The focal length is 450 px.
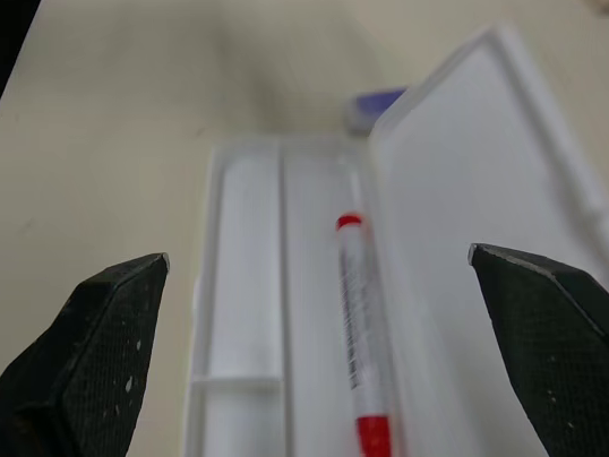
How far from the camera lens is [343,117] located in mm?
283

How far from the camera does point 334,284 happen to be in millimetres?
216

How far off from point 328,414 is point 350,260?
71 mm

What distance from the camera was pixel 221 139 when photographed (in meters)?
0.27

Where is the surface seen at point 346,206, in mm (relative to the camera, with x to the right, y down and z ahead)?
(23, -12, 241)

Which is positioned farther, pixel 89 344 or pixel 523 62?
pixel 523 62

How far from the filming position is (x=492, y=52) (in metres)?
0.19

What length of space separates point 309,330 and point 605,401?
0.15m

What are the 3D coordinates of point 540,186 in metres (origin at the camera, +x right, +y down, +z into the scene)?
(0.082, -0.015, 0.158)

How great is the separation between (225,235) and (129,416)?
0.16m

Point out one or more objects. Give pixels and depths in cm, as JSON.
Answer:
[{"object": "red marker", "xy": [357, 333], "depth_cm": 20.2}]

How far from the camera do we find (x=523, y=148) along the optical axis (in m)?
0.17

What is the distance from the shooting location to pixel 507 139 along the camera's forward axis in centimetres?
17.5

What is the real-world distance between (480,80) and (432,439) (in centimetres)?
15.2

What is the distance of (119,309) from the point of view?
74 mm

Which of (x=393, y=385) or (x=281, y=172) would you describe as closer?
(x=393, y=385)

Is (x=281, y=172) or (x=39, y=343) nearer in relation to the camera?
(x=39, y=343)

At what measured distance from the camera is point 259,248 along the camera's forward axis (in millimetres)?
226
